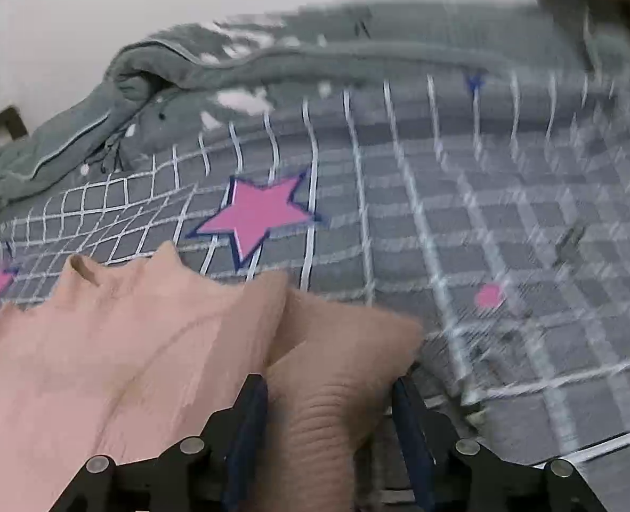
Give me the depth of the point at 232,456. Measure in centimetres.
Approximately 6.7 centimetres.
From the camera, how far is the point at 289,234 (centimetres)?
Approximately 25.2 centimetres.
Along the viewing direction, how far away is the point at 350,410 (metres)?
Approximately 0.096 metres.
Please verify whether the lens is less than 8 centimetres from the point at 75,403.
Nope.
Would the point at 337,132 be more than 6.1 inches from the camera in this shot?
Yep.
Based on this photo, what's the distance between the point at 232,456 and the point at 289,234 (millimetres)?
Approximately 195 millimetres.
